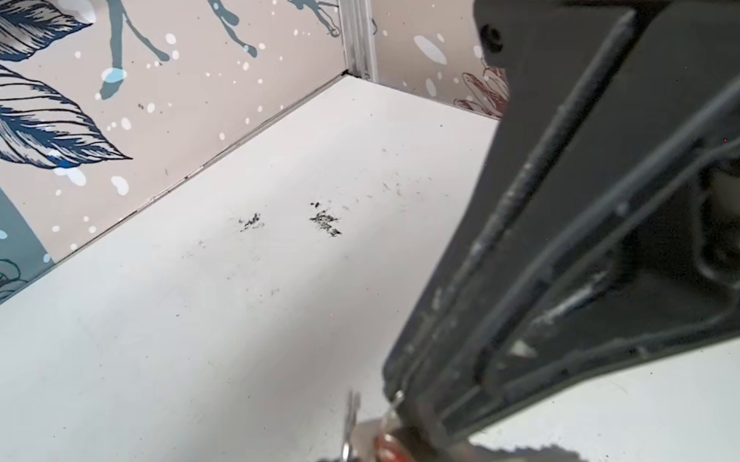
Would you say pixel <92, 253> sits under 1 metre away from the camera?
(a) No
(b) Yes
b
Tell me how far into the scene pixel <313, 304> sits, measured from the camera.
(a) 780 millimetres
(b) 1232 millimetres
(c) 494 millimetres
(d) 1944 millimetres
c
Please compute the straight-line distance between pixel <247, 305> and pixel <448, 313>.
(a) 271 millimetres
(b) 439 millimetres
b
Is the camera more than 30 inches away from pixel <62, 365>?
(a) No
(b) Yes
a
